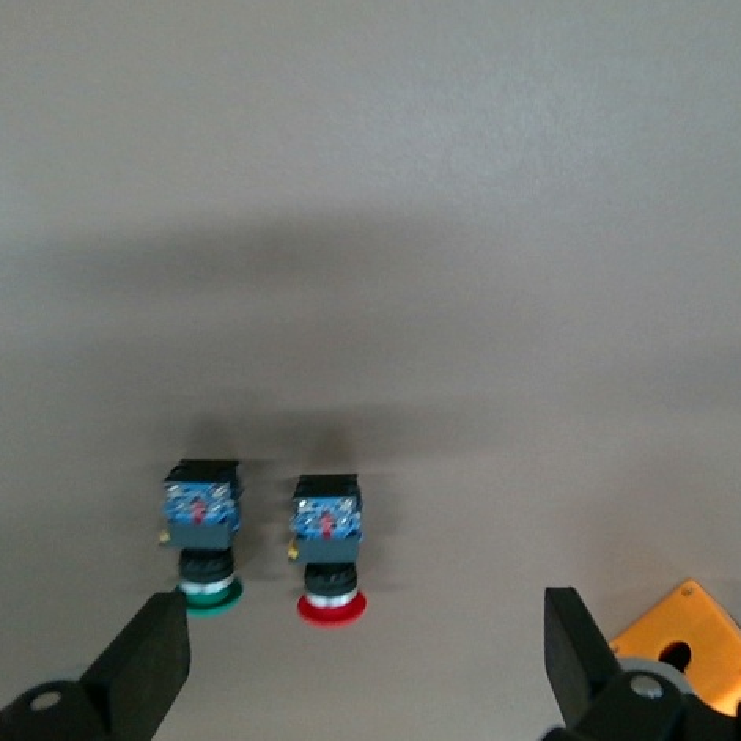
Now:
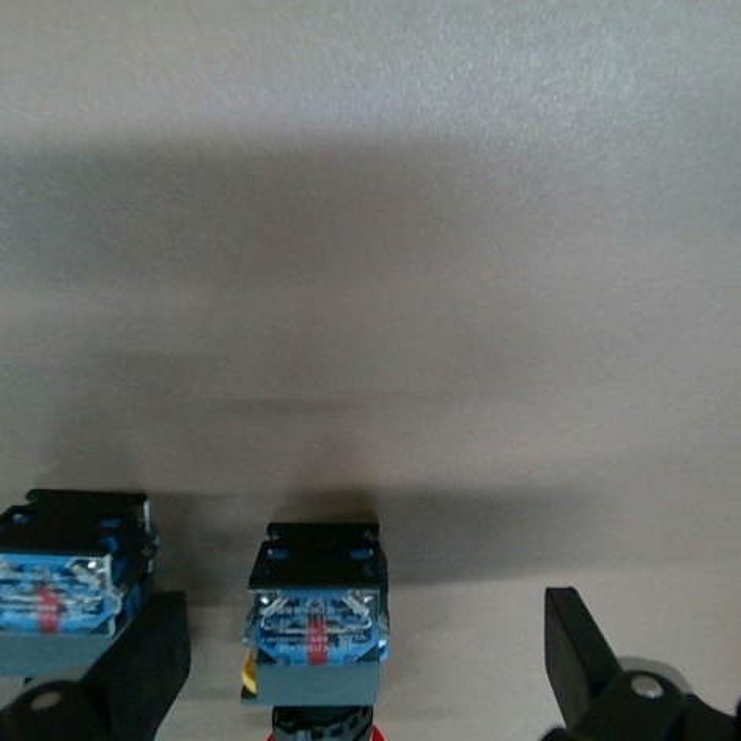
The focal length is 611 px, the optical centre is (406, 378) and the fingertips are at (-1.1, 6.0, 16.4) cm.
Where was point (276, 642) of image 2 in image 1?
[306, 527]
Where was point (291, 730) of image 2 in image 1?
[314, 576]
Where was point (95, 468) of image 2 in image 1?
[213, 447]
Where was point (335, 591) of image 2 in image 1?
[334, 498]
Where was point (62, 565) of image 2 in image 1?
[206, 488]
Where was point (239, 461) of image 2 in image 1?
[286, 441]
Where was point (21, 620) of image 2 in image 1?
[185, 517]
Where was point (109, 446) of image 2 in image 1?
[219, 435]
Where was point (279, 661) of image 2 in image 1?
[307, 537]
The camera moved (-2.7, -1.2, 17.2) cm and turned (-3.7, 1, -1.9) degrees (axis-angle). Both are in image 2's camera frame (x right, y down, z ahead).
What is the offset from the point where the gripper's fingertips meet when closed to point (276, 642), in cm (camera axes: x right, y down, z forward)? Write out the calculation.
Same point in image 1: (306, 527)
Lens distortion: small
Without the rotation = (306, 527) rotated by (3.7, -1, 1.9) degrees = (292, 483)
Parallax in y = 483 - 642 = -159 px
Pixels from centre = 483 - 378 = 105 px
Depth = (focal length × move down - pixels from centre × move ahead) / parallax = (611 × (-1.2) - 105 × 17.2) / (-159) = (-733.2 - 1806) / (-159) = -2539.2 / (-159) = 16.0 cm
Right of the camera = (x - centre x) × depth / focal length = (276 - 406) × 16.0 / 611 = -3.4 cm
Down from the camera = (y - centre y) × depth / focal length = (642 - 378) × 16.0 / 611 = 6.9 cm
Offset = (right, down, depth) - fingertips = (-3.4, 6.9, 16.0) - (-1.1, 6.0, 16.4) = (-2.3, 0.9, -0.4) cm
Would closing now pinch that exact spot? maybe
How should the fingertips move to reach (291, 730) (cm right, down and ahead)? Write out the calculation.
Same point in image 1: (314, 576)
Lens distortion: small
Without the rotation = (314, 576) rotated by (3.7, -1, 1.9) degrees = (299, 530)
Parallax in y = 530 - 730 = -200 px
Pixels from centre = 530 - 378 = 152 px
Depth = (focal length × move down - pixels from centre × move ahead) / parallax = (611 × (-1.2) - 152 × 17.2) / (-200) = (-733.2 - 2614.4) / (-200) = -3347.6 / (-200) = 16.7 cm
Right of the camera = (x - centre x) × depth / focal length = (291 - 406) × 16.7 / 611 = -3.1 cm
Down from the camera = (y - centre y) × depth / focal length = (730 - 378) × 16.7 / 611 = 9.6 cm
Offset = (right, down, depth) - fingertips = (-3.1, 9.6, 16.7) - (-1.1, 6.0, 16.4) = (-2.0, 3.6, 0.3) cm
Would closing now pinch that exact spot? no
